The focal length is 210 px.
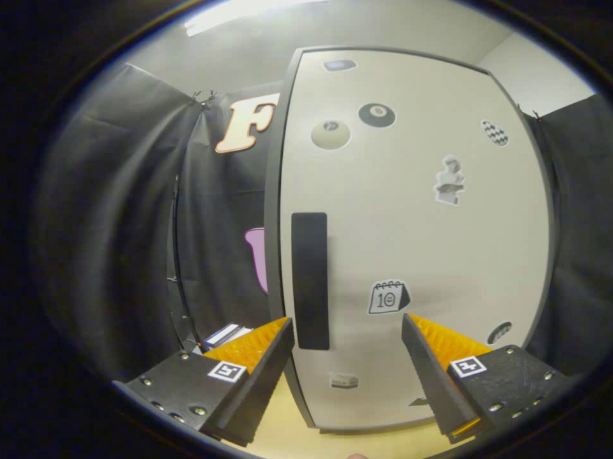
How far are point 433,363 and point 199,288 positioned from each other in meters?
0.86

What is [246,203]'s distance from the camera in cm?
73.5

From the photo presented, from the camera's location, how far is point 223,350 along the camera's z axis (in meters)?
0.09

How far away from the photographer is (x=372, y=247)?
170 millimetres

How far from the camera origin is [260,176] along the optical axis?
28.78 inches

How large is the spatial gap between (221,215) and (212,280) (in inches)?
11.25

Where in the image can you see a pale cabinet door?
(420, 255)

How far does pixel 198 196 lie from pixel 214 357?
0.84 metres

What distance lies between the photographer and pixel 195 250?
29.83 inches

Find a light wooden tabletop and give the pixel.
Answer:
[294,433]

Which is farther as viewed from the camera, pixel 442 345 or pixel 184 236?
pixel 184 236

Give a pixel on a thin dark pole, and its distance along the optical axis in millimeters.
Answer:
(177,255), 746 millimeters

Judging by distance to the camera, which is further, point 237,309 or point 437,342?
point 237,309

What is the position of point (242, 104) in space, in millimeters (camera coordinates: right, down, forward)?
(-321, -629, 737)

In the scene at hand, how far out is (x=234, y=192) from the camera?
74.7 centimetres

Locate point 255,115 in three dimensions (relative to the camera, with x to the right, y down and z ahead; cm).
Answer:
(-23.5, -52.4, 71.5)

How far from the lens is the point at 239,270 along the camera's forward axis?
0.72 metres

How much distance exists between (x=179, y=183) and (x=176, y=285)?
48.1 cm

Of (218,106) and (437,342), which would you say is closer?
(437,342)

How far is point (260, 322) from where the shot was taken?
26.97 inches
